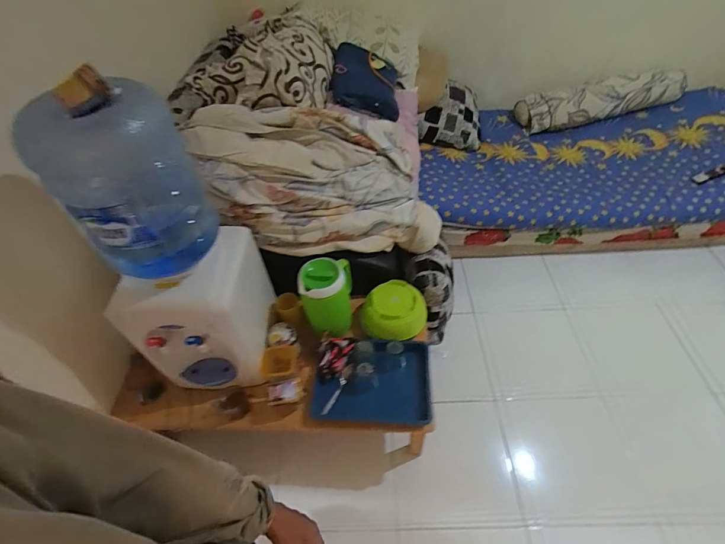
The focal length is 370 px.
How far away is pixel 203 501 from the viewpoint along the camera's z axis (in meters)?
0.427

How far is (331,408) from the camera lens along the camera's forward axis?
1.107 m

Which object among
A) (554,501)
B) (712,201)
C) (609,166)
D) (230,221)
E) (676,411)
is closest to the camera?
(230,221)

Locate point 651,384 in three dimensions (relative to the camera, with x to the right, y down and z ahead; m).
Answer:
(1.105, 0.431, 1.430)

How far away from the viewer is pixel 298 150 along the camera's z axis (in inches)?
44.58

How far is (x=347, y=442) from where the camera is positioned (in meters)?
1.364

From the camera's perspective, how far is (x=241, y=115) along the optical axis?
41.88 inches

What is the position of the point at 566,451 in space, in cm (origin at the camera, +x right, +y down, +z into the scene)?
(70.5, 62.1, 129.4)

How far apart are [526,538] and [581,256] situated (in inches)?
49.12

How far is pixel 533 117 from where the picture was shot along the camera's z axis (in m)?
1.967

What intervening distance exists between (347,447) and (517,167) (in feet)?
4.858

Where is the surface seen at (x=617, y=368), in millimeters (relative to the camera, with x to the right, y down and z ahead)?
(1006, 382, 1478)

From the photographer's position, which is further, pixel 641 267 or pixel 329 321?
pixel 641 267

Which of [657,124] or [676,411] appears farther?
[657,124]

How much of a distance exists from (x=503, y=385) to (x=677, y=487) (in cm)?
58.9

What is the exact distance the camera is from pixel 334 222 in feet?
3.727

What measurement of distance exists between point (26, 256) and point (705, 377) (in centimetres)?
224.9

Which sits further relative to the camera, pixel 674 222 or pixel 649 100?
pixel 649 100

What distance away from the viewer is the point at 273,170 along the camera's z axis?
1.053m

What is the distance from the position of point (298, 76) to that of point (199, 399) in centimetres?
112.4

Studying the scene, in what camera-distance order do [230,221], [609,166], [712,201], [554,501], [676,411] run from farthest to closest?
[609,166]
[712,201]
[676,411]
[554,501]
[230,221]

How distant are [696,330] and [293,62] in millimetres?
1954

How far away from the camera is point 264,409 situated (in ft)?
3.712
